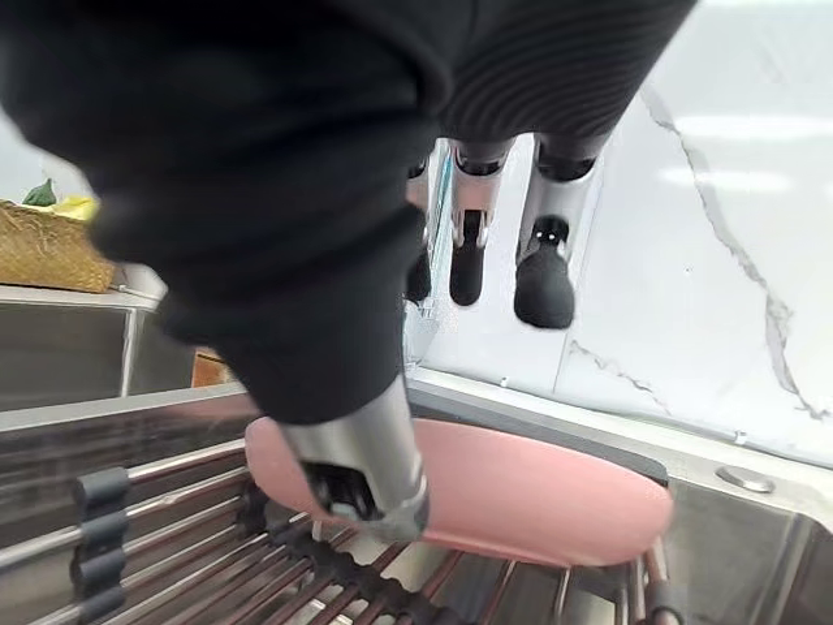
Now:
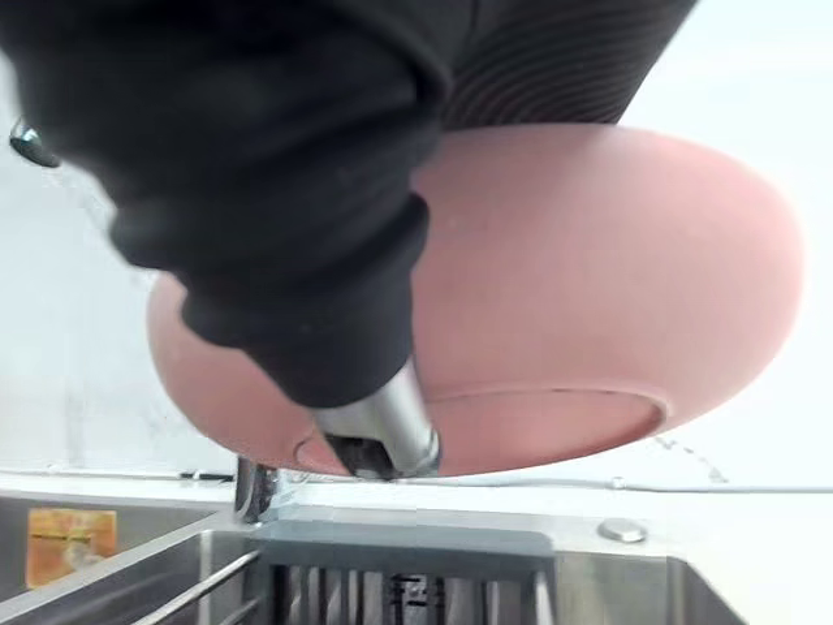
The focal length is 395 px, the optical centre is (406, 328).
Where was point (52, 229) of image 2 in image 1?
hidden
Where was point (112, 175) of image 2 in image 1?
on the gripper
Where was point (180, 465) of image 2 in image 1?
hidden
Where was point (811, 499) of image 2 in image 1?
out of view
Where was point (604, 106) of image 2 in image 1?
on the gripper
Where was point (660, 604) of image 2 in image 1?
[776, 554]
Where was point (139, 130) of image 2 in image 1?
on the gripper
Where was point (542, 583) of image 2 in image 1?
hidden
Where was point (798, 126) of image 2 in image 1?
out of view
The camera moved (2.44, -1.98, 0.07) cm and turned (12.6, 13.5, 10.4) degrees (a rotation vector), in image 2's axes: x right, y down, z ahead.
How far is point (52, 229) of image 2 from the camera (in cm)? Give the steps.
Match in image 1: hidden, so can't triangulate
Estimated depth ~ 61.2 cm
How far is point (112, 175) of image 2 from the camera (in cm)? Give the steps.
Match in image 1: it moves with the camera, so can't triangulate
Estimated depth ~ 5.0 cm
